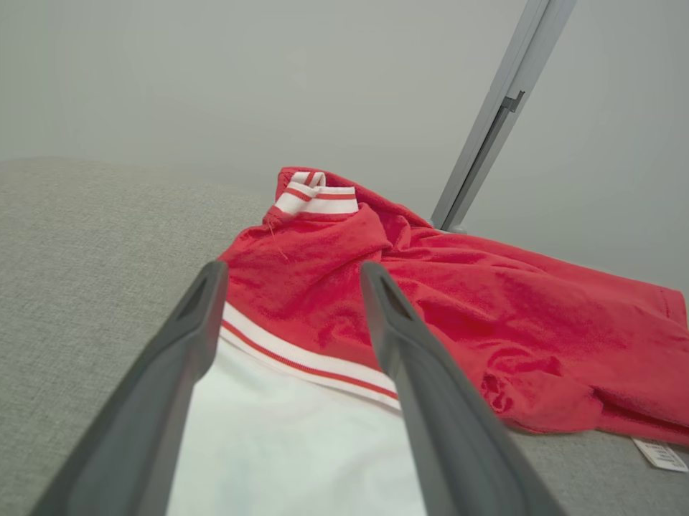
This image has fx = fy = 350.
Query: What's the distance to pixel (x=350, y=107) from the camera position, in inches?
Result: 23.7
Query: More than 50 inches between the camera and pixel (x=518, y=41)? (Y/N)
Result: N
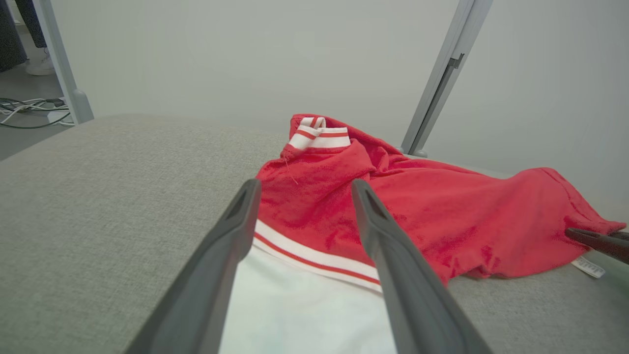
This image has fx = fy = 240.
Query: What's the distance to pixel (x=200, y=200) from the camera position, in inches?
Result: 8.9
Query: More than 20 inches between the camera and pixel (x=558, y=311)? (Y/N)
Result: N
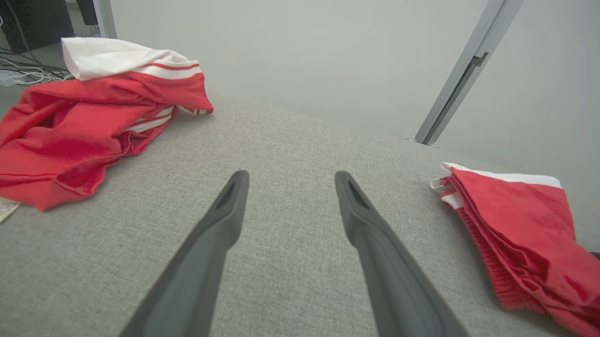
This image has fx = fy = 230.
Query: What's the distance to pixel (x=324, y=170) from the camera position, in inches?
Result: 10.4
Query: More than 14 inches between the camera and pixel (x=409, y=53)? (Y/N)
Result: Y
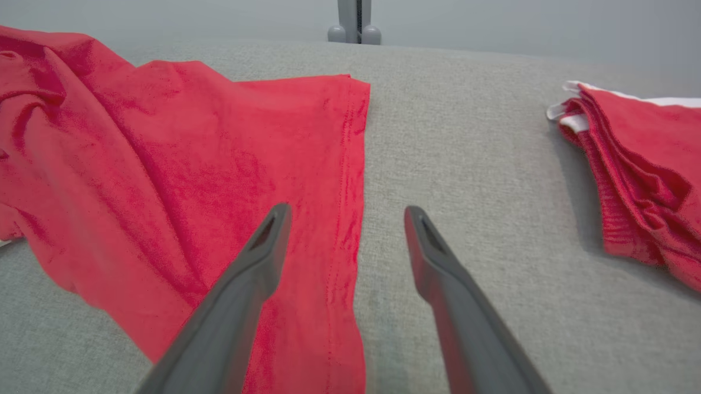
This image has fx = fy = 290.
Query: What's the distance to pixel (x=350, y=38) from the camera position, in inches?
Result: 23.0
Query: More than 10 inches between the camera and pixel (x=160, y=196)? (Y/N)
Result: N
